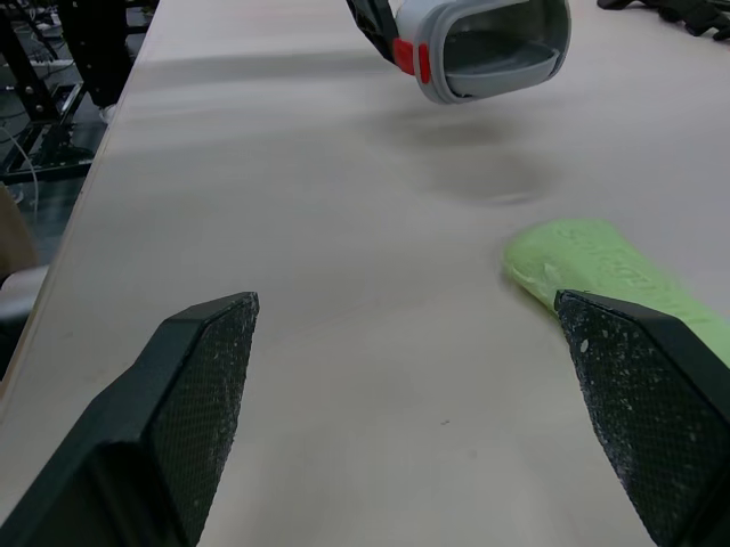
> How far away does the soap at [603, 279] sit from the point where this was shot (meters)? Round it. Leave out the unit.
0.16
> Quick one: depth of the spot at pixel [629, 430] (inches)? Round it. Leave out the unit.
3
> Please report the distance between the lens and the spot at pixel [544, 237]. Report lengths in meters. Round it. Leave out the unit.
0.18
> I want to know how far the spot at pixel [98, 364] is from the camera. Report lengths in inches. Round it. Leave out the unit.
6
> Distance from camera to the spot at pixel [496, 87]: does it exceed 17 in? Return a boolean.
false
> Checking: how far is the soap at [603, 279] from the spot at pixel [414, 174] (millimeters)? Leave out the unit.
123
